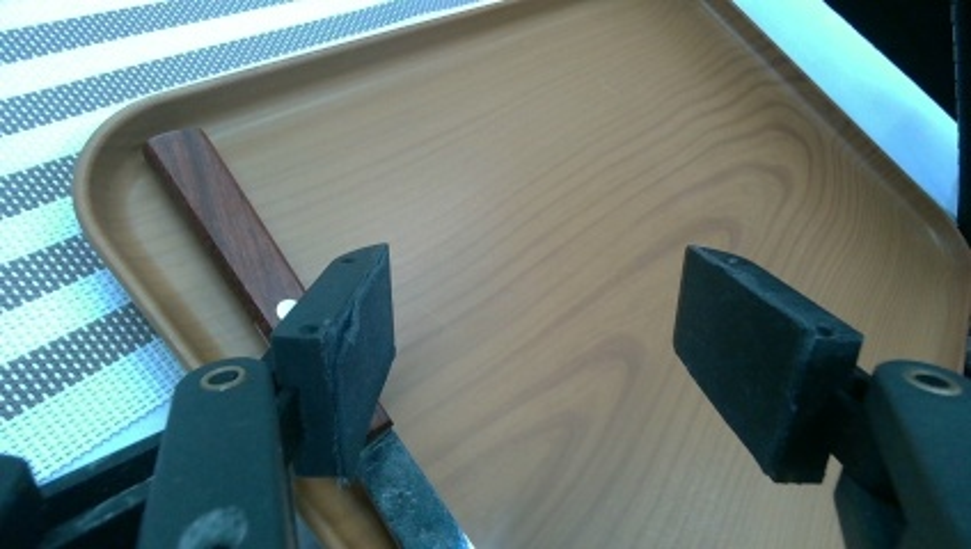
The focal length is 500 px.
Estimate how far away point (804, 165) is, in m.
0.288
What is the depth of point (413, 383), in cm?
13.7
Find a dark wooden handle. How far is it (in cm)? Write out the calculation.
Pixel: (186, 163)
Edges: (203, 241), (253, 209)
Apparent span = sqrt((253 - 203)^2 + (241 - 209)^2) = 59 px
Actual span ≈ 1.5 cm
Distance from the camera = focal length * actual span / apparent span = 500 * 1.5 / 59 = 12.7 cm
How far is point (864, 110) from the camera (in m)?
0.369
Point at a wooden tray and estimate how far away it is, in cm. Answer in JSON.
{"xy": [537, 140], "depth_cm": 20.4}
